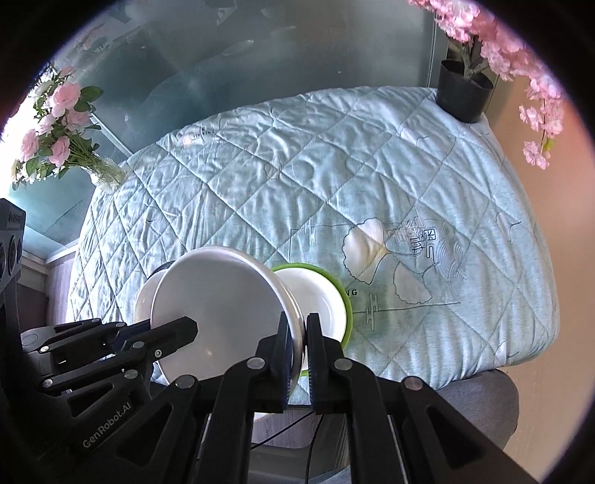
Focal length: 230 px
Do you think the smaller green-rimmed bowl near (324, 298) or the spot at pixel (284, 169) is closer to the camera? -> the smaller green-rimmed bowl near (324, 298)
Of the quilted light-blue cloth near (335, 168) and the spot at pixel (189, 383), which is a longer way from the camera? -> the quilted light-blue cloth near (335, 168)
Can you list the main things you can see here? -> Bowls, quilted cloth, pink flowers, black pot, robot gripper
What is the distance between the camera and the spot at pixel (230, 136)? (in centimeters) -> 42.9 cm
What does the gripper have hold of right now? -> A white bowl
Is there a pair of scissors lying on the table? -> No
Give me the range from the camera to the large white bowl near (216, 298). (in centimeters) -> 14.7 cm
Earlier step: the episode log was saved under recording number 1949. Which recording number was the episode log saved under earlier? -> 1949
